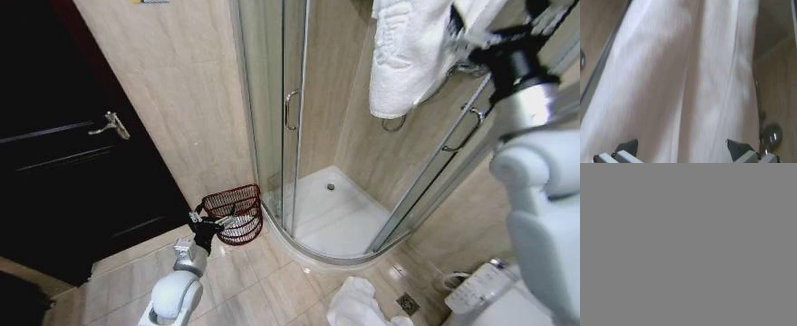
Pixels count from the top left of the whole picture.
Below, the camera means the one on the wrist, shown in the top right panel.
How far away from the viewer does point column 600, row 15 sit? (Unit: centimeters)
Approx. 108.4 cm

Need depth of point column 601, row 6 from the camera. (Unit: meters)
Approx. 1.106 m

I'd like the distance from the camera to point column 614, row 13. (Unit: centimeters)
Approx. 114.4 cm

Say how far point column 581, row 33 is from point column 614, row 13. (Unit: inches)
Approx. 9.2 in

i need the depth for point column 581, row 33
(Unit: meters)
Approx. 0.983 m

